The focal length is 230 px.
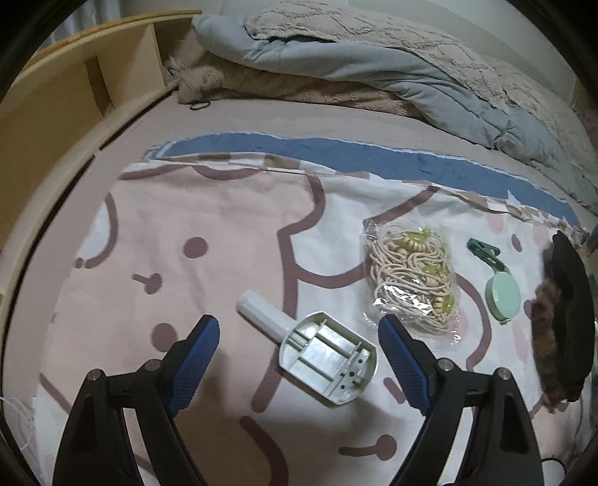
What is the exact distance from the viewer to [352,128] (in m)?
0.340

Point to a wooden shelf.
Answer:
(56, 105)

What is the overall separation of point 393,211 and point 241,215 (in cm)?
14.9

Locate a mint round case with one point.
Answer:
[503, 295]

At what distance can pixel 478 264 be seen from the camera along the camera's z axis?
0.597ft

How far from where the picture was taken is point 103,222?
18.4cm

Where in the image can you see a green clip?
[482,251]

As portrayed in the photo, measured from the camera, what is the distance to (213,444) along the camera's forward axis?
0.110 meters

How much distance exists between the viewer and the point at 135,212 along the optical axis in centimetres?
19.8

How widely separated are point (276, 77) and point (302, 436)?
22.30 inches

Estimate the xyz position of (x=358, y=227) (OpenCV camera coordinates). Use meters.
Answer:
(0.057, -0.026, 0.205)

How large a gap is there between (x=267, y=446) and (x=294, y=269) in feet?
0.460

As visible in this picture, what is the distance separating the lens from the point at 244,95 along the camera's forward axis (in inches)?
16.74

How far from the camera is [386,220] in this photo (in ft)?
0.677

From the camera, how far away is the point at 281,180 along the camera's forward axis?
22.4 cm

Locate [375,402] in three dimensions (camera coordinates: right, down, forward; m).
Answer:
(0.056, 0.103, 0.131)

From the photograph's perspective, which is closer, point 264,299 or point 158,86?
point 264,299

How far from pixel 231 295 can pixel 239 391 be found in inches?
2.90

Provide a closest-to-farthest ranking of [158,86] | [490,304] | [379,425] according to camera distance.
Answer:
[379,425] < [490,304] < [158,86]

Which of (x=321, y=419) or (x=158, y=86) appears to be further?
(x=158, y=86)
